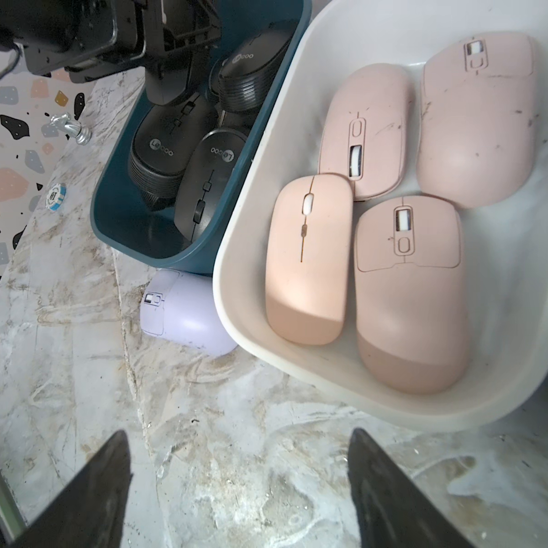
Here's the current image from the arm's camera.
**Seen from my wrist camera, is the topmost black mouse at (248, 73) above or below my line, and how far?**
Up 111mm

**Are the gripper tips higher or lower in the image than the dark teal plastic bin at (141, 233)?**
Lower

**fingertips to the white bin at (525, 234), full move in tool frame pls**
Right 157mm, up 30mm and forward 99mm

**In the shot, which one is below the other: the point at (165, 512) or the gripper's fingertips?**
The point at (165, 512)

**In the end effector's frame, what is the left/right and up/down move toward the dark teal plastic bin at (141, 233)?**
Left 108mm and down 24mm

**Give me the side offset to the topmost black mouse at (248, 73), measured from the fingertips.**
Right 4mm

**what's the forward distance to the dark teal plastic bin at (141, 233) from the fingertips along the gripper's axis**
About 250mm

